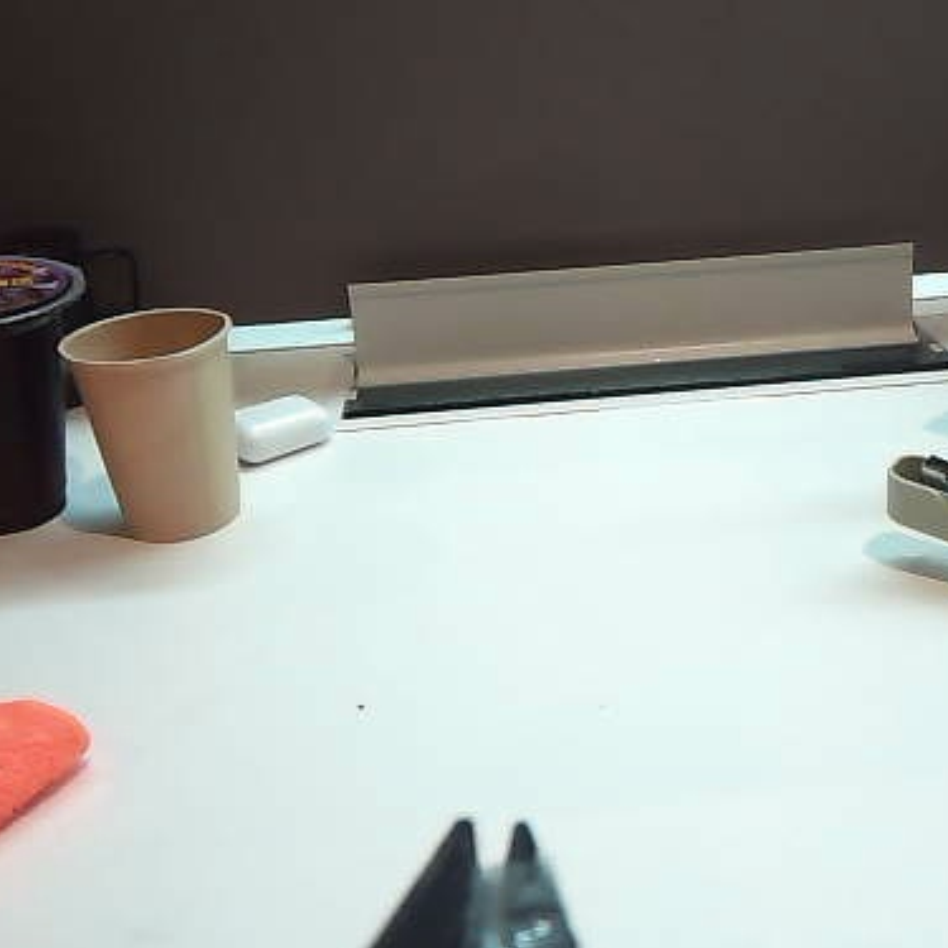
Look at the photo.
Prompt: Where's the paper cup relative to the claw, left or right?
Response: Left.

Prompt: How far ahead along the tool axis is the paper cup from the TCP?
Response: Approximately 368 mm.

